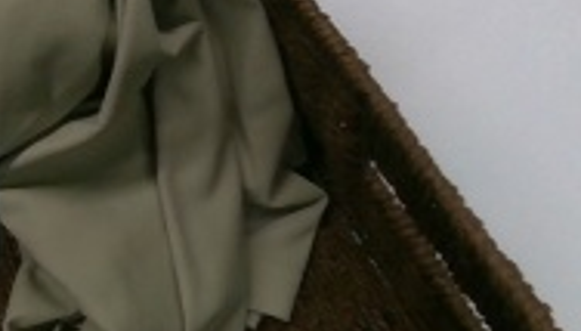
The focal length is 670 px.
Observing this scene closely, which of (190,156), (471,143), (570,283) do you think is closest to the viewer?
(190,156)

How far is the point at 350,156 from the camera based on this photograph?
222 millimetres

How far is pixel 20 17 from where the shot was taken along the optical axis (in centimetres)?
18.3

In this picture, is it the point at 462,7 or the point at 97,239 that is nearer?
the point at 97,239

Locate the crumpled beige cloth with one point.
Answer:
(118, 119)

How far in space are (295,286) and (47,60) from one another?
0.437 feet

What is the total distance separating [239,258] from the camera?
0.26 meters

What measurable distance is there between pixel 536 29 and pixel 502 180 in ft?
0.26

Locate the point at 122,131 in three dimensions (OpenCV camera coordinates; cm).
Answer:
(-6.1, -1.2, 23.8)

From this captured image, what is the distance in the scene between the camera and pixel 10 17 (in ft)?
0.60

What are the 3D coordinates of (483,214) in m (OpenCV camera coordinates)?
(0.081, 0.020, 0.295)

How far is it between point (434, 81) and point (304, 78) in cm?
10.8

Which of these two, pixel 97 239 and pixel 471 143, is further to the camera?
pixel 471 143

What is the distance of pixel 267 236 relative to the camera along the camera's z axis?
275mm

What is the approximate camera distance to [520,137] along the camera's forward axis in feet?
1.00

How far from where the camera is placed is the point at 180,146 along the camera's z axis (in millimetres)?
244

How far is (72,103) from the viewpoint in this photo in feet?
0.69

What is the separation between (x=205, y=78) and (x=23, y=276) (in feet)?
0.31
